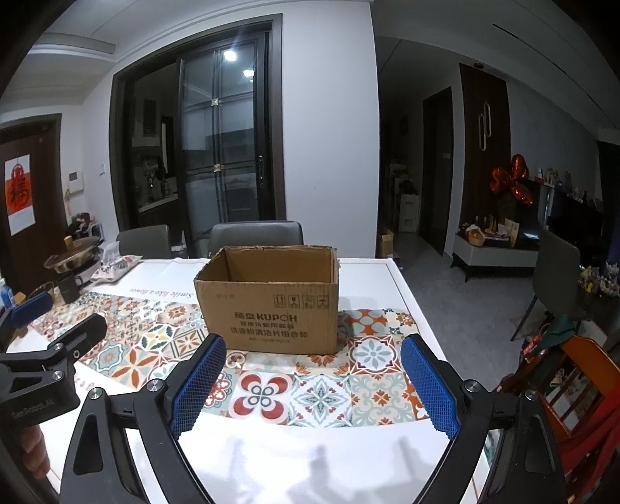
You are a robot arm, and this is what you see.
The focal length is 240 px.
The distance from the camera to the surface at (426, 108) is 2.54 metres.
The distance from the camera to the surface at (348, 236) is 1.56 metres.
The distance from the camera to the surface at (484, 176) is 1.89 metres.
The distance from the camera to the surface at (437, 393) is 0.07 metres.
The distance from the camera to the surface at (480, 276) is 2.11 metres.
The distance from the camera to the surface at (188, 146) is 1.43 metres.
